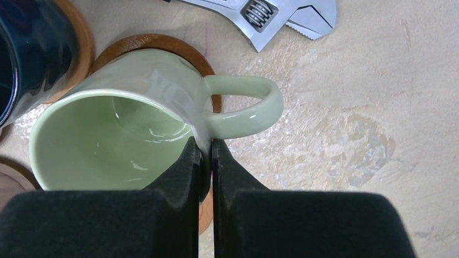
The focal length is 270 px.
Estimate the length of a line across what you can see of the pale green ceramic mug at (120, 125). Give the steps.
Physical span ≈ 12.3 cm
Endpoints: (30, 160), (251, 76)
Span in pixels = sqrt((251 - 30)^2 + (160 - 76)^2) = 236 px
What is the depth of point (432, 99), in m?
0.233
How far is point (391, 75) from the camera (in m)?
0.225
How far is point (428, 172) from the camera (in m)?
0.256
